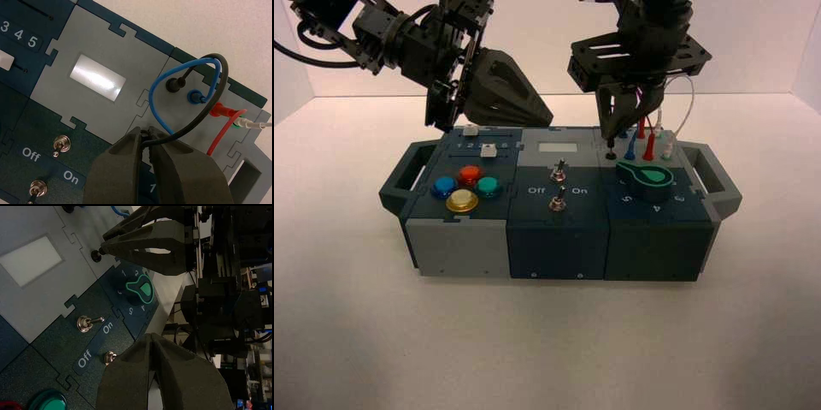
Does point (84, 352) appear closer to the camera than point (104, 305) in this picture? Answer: yes
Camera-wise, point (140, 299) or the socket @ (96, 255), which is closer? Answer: the socket @ (96, 255)
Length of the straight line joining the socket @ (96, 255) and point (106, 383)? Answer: 17.0 cm
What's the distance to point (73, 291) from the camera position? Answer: 18.2 cm
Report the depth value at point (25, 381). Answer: 13.8 cm
